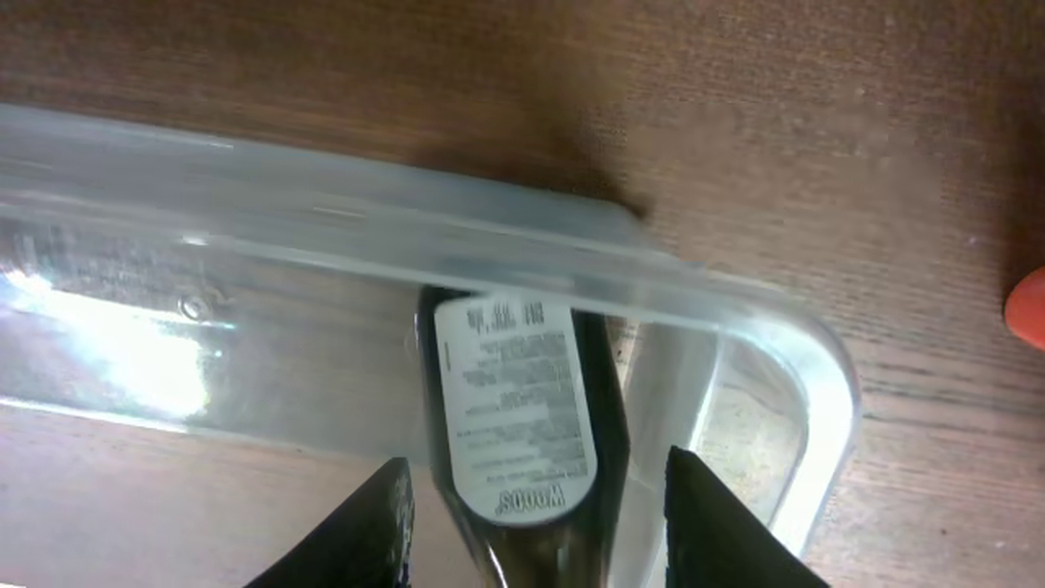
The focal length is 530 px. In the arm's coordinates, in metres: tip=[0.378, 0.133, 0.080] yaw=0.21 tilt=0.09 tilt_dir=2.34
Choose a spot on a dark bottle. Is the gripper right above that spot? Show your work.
Dark bottle: at (528, 430)
Going straight down, the gripper lands at: (524, 384)
Error right in the image ≈ 0.001 m
Error up in the image ≈ -0.009 m
Image right, in the arm's axes = (cos(yaw), sin(yaw)) = (cos(0.21), sin(0.21)) = (0.978, 0.208)
Image up, in the arm's axes = (-sin(yaw), cos(yaw)) = (-0.208, 0.978)
Move = error right × image right + error up × image up = 0.001 × (0.978, 0.208) + (-0.009) × (-0.208, 0.978) = (0.003, -0.009) m
Goal = tip + move = (0.378, 0.133) + (0.003, -0.009) = (0.381, 0.124) m
Length of the move = √(0.003² + (-0.009)²) = 0.009 m
Lined up (within 0.02 m)? 0.009 < 0.02, so yes
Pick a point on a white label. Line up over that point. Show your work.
White label: at (524, 463)
Going straight down, the gripper lands at: (524, 384)
Error right in the image ≈ 0.001 m
Error up in the image ≈ -0.016 m
Image right, in the arm's axes = (cos(yaw), sin(yaw)) = (cos(0.21), sin(0.21)) = (0.978, 0.208)
Image up, in the arm's axes = (-sin(yaw), cos(yaw)) = (-0.208, 0.978)
Move = error right × image right + error up × image up = 0.001 × (0.978, 0.208) + (-0.016) × (-0.208, 0.978) = (0.004, -0.015) m
Goal = tip + move = (0.378, 0.133) + (0.004, -0.015) = (0.382, 0.118) m
Length of the move = √(0.004² + (-0.015)²) = 0.016 m
Already lined up (within 0.02 m)? 0.016 < 0.02, so yes
